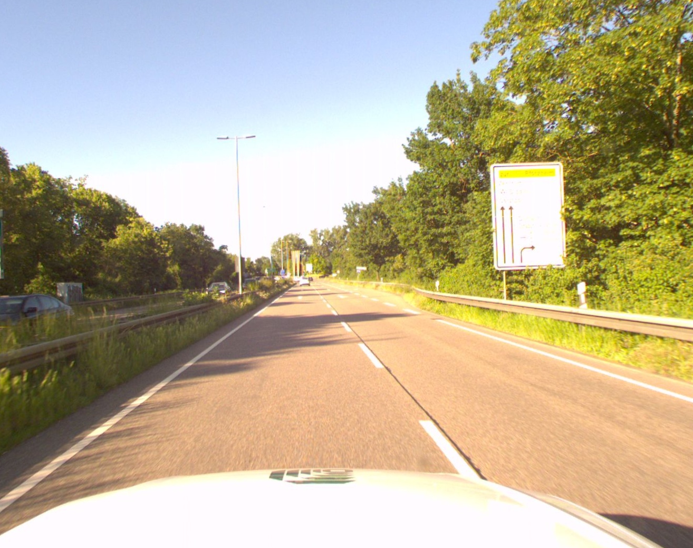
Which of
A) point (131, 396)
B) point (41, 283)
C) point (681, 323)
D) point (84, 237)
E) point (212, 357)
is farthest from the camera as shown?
point (84, 237)

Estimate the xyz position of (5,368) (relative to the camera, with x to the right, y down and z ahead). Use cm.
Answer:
(-371, 101, 523)

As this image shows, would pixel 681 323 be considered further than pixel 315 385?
Yes

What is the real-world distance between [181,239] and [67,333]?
71303 millimetres

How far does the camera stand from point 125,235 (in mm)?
55720

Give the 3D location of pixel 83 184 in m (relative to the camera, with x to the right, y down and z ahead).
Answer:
(-38.38, -12.74, 71.14)

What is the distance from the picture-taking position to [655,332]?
8.52m

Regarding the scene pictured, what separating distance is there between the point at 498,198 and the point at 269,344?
8770 mm

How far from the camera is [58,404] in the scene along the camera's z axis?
5.83 meters

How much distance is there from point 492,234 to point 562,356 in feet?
23.9

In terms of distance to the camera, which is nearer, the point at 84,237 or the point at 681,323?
the point at 681,323

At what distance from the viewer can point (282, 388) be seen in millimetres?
6854

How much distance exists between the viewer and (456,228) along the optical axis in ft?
110

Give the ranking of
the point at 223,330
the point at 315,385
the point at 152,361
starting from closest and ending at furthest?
the point at 315,385
the point at 152,361
the point at 223,330

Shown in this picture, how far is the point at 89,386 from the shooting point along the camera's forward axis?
667 centimetres

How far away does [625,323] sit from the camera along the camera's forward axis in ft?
30.4

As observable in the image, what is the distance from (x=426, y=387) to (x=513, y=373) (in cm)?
167

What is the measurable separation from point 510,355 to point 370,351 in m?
2.62

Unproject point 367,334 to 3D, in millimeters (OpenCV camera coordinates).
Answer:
(491, 1541, 13280)

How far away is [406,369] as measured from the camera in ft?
27.2

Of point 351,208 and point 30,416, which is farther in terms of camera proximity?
point 351,208

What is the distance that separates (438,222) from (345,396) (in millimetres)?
34401

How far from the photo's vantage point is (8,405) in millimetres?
4916
